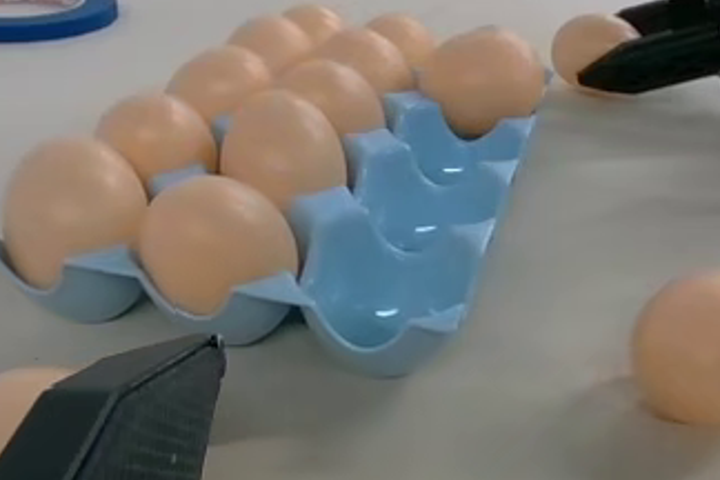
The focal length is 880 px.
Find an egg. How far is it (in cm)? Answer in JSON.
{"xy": [76, 198], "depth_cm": 24.2}
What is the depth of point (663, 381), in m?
0.23
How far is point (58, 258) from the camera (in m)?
0.24
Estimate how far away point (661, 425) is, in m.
0.24
